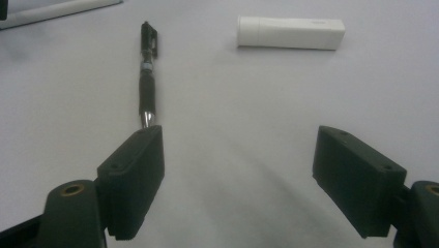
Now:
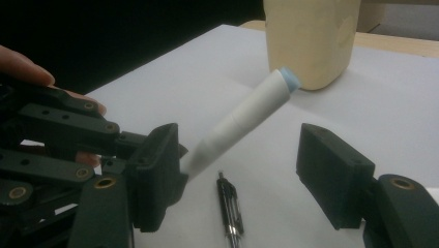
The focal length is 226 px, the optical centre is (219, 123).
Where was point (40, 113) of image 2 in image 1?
out of view
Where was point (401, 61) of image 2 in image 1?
out of view
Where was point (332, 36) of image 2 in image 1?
out of view
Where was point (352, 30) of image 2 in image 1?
out of view
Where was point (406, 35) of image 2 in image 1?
out of view
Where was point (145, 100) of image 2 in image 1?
out of view
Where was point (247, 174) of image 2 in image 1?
[171, 26]
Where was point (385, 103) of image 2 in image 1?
out of view
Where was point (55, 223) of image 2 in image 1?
on the gripper
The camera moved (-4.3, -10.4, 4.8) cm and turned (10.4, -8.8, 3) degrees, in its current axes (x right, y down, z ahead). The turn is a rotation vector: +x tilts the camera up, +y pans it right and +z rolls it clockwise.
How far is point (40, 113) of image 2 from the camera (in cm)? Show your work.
Same point in image 1: out of view, so can't triangulate
Depth ≈ 11.8 cm
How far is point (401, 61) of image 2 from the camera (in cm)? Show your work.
Same point in image 1: out of view, so can't triangulate
Depth ≈ 29.2 cm
